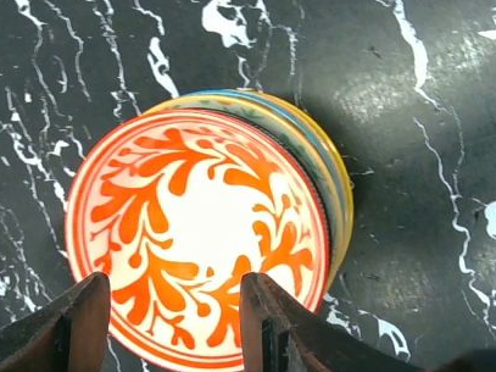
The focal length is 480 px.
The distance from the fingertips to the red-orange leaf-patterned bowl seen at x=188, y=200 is 0.094 meters.
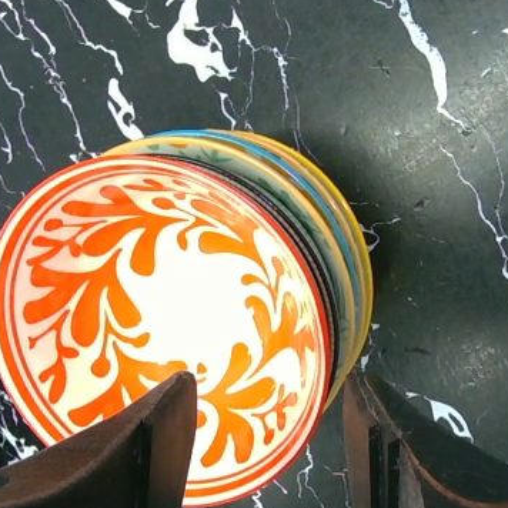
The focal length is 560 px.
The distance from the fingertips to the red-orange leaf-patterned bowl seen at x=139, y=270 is 0.088 meters.
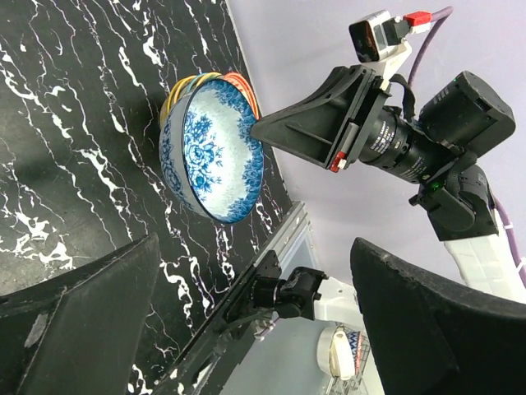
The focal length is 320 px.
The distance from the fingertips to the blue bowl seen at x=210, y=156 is 0.172 meters.
